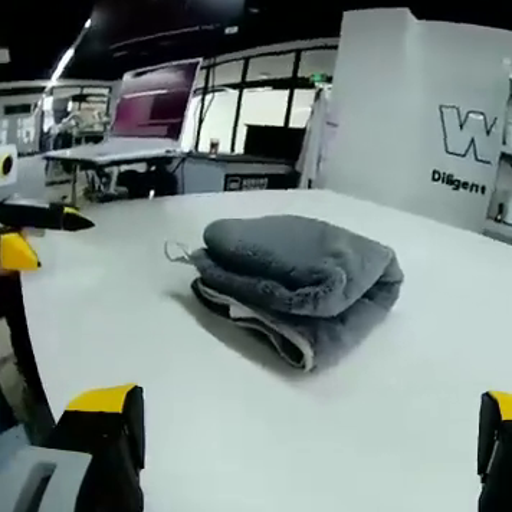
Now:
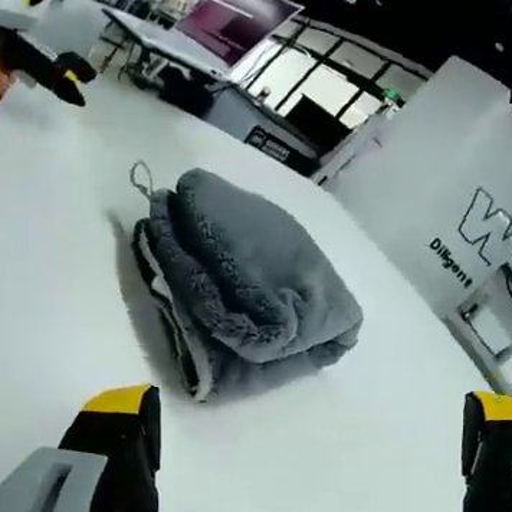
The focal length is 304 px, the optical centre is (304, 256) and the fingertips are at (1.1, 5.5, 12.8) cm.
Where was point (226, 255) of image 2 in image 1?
[270, 259]
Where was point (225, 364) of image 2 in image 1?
[314, 332]
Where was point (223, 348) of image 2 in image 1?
[304, 319]
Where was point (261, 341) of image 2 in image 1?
[325, 294]
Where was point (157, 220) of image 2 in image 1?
[207, 271]
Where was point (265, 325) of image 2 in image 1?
[322, 283]
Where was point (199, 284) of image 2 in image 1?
[263, 287]
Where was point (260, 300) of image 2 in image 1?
[310, 270]
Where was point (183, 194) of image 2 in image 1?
[213, 243]
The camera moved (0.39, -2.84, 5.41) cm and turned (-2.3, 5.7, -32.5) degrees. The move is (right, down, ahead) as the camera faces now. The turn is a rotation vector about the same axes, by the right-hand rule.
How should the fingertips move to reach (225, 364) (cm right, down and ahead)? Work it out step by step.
Match in image 1: (314, 332)
Lens distortion: too large to triangulate
Depth ≈ 17.1 cm
Right of the camera ≈ -4.8 cm
Down from the camera ≈ 6.6 cm
Offset = (right, down, depth) - fingertips = (-4.8, 6.6, 17.1) - (1.1, 5.5, 12.8) = (-5.9, 1.1, 4.3) cm
Between the fingers? no
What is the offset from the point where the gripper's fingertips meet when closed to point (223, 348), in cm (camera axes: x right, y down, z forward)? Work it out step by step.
Match in image 1: (304, 319)
Lens distortion: too large to triangulate
Depth ≈ 17.4 cm
Right of the camera ≈ -4.9 cm
Down from the camera ≈ 5.6 cm
Offset = (right, down, depth) - fingertips = (-4.9, 5.6, 17.4) - (1.1, 5.5, 12.8) = (-6.0, 0.1, 4.6) cm
Between the fingers? no
